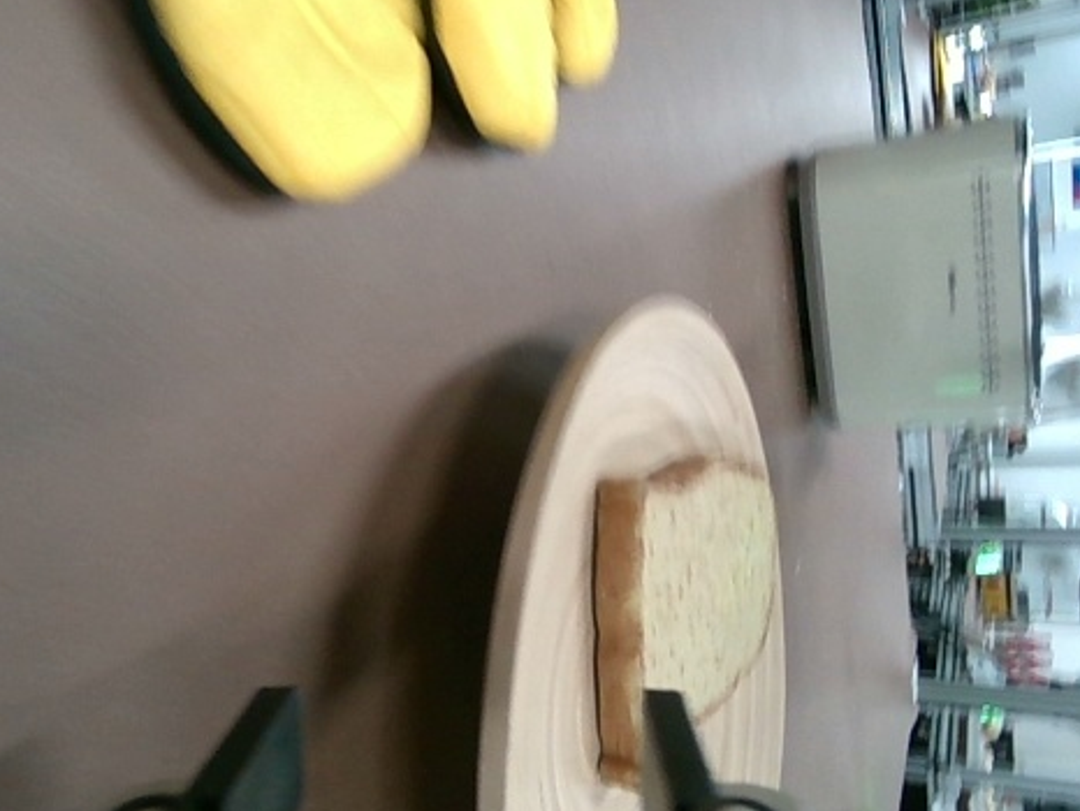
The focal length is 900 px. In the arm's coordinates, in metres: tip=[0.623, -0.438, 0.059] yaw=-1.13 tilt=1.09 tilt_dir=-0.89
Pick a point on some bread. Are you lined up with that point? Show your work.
Bread: pixel (708, 603)
Going straight down, the gripper lands at: (220, 734)
Gap right in the image ≈ 0.226 m
Gap up in the image ≈ 0.013 m
Image right, in the arm's axes = (cos(yaw), sin(yaw)) = (cos(-1.13), sin(-1.13)) = (0.427, -0.904)
Image up, in the arm's axes = (-sin(yaw), cos(yaw)) = (0.904, 0.427)
Move = gap right · image right + gap up · image up = 0.226 · (0.427, -0.904) + 0.013 · (0.904, 0.427) = (0.108, -0.199) m
New position = tip + move = (0.623, -0.438) + (0.108, -0.199) = (0.731, -0.637) m
Distance to move = √(0.108² + (-0.199)²) = 0.226 m
Lined up (within 0.02 m)? 0.226 ≥ 0.02, so no
